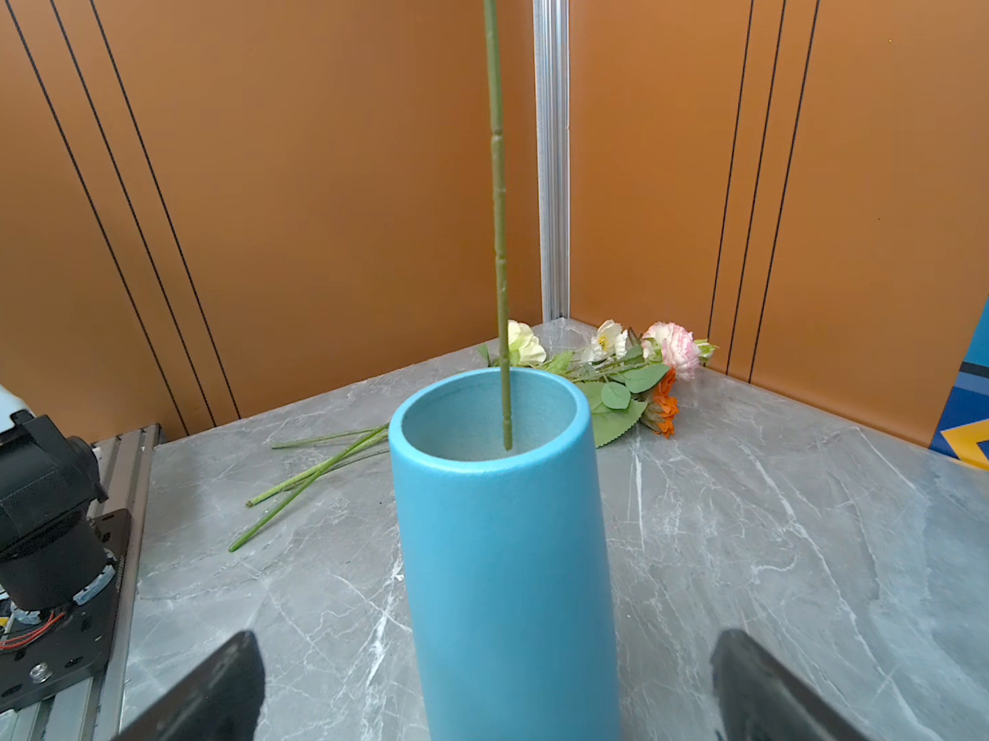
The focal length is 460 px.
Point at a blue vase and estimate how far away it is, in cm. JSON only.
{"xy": [500, 519], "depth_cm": 13.5}
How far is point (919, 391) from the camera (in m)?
0.49
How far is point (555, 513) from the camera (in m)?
0.14
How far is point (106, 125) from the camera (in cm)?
54.1
